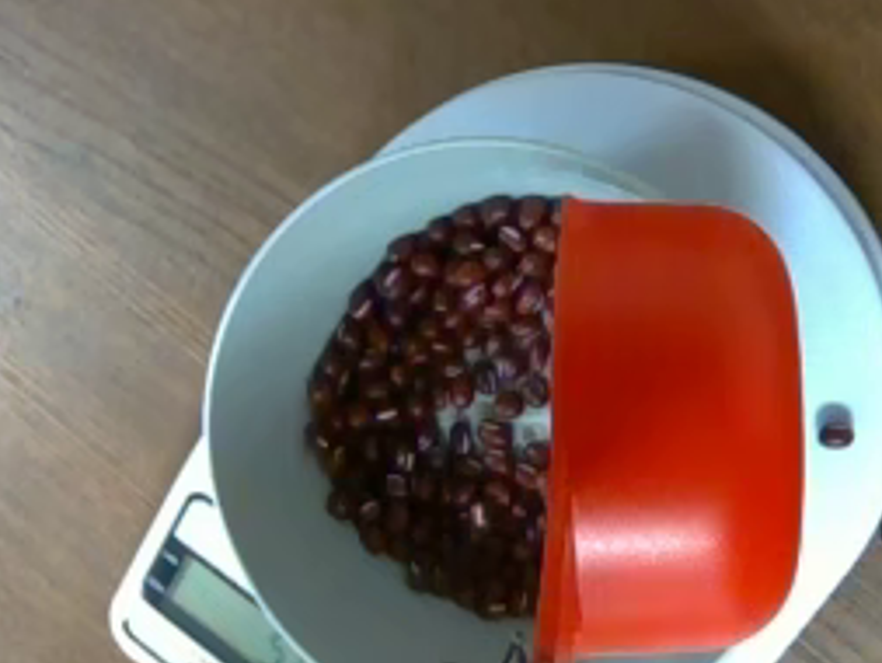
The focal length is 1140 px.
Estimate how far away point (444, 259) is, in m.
0.245
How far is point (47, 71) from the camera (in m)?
0.323
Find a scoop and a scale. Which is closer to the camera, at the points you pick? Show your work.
Scoop: at (678, 427), depth ≈ 12.0 cm
Scale: at (646, 120), depth ≈ 25.0 cm
Comparison: 12.0 < 25.0
Closer to the camera: scoop
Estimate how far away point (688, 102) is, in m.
0.249
